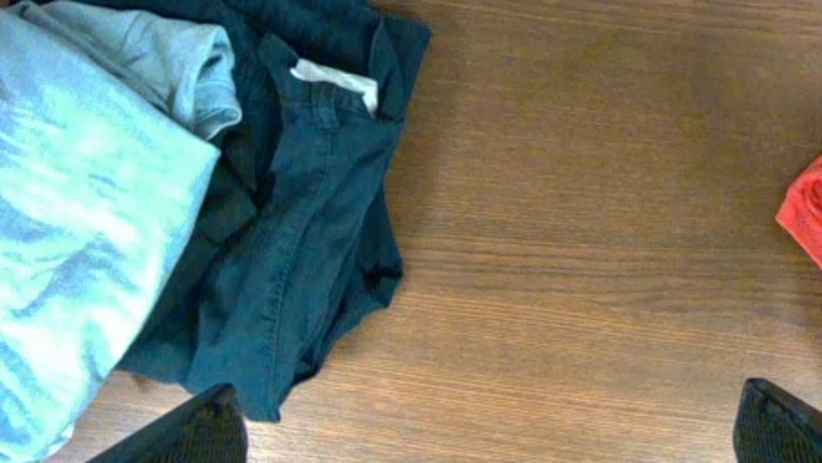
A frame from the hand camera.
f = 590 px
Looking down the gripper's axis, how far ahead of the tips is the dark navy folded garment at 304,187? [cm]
Still 21 centimeters.
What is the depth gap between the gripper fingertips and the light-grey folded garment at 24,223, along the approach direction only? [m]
0.17 meters ahead.
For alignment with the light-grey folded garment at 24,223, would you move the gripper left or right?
Should be left.
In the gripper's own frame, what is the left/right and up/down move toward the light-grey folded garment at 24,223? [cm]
Aligning the claw with the light-grey folded garment at 24,223 in the end effector's frame takes 22 centimeters to the left and 6 centimeters down.
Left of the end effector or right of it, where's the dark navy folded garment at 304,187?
For the dark navy folded garment at 304,187, it's left.
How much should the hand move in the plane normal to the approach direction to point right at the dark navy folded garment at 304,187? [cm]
To center the dark navy folded garment at 304,187 on the tool axis, the gripper moves 10 centimeters to the left and 5 centimeters down.
